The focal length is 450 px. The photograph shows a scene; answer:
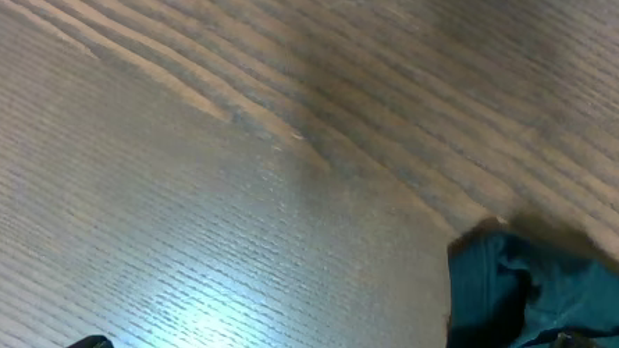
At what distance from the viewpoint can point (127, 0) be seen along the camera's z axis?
0.246 m

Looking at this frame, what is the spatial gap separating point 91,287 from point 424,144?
7.60 inches

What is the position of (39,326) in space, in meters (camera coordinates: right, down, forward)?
(-0.142, 0.081, 0.241)

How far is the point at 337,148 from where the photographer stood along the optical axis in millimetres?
242

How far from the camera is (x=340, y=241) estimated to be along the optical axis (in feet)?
0.788

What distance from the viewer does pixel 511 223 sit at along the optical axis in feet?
0.786

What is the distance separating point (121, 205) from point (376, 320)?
0.149 metres

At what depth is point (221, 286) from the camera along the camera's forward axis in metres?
0.240

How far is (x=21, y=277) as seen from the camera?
0.242m

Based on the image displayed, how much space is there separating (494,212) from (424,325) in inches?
2.83

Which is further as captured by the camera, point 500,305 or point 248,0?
point 248,0

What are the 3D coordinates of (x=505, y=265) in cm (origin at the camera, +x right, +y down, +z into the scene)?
(10.0, 4.6, 22.2)

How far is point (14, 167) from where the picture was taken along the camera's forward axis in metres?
0.244

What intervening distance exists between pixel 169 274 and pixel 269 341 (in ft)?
0.210

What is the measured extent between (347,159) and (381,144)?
20mm

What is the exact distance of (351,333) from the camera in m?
0.239

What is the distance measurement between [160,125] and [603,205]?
244mm

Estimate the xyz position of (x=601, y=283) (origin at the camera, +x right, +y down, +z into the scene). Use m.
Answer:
(0.147, 0.055, 0.215)

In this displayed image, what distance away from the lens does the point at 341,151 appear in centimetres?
24.2
